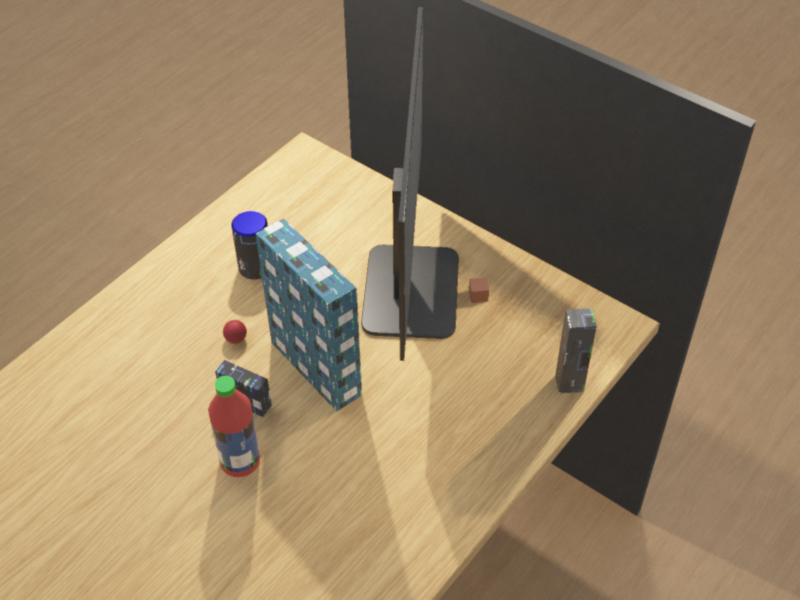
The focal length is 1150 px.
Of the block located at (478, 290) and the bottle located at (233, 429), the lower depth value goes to the bottle.
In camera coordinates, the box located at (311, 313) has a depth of 1.80 m.
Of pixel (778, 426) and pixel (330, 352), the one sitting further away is pixel (778, 426).
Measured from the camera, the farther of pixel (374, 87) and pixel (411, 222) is pixel (374, 87).
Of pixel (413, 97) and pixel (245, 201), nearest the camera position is pixel (413, 97).
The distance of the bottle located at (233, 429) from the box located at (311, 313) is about 0.22 m.
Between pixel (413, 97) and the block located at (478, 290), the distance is 0.43 m.
